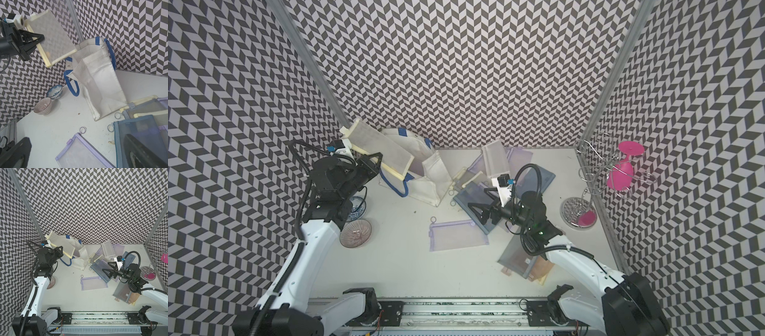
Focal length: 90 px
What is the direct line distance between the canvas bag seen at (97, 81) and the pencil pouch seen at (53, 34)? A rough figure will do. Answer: It comes to 0.21 m.
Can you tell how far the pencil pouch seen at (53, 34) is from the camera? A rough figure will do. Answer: It's 0.32 m away.
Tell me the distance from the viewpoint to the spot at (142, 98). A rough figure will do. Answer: Close to 0.41 m.
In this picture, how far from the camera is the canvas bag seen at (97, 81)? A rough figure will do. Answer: Somewhere near 0.33 m.
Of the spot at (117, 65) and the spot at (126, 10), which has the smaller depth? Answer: The spot at (126, 10), I think.
